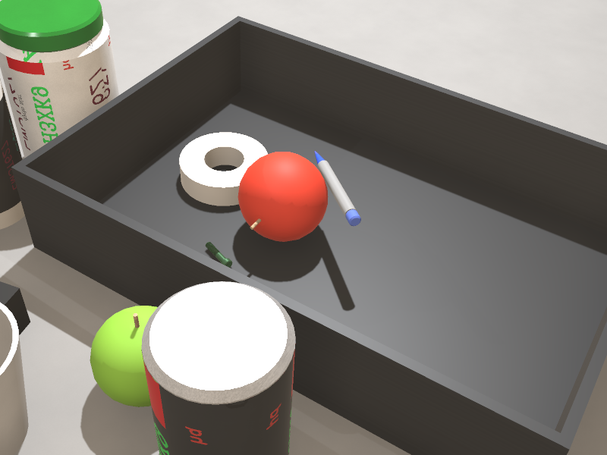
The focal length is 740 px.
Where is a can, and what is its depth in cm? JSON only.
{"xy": [220, 371], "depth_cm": 34.1}
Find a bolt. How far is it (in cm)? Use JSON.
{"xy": [218, 255], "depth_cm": 53.6}
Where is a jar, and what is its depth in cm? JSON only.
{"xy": [55, 65], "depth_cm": 51.3}
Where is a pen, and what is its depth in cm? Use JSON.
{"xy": [338, 191], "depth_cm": 51.8}
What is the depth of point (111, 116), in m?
0.553
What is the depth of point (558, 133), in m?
0.552
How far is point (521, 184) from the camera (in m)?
0.595
